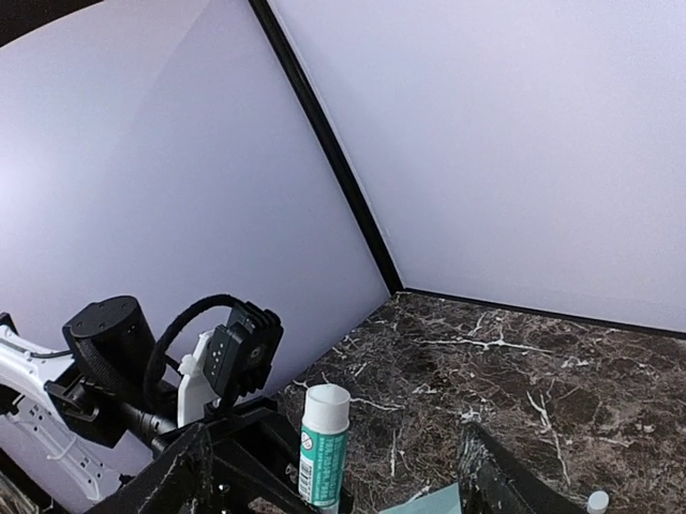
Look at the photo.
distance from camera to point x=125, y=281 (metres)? 0.621 metres
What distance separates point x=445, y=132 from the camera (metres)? 0.596 metres
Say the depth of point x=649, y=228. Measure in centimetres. 38.5 centimetres
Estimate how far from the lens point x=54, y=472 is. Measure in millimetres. 525 millimetres
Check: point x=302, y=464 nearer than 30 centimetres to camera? yes
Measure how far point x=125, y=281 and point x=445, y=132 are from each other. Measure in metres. 0.644 metres
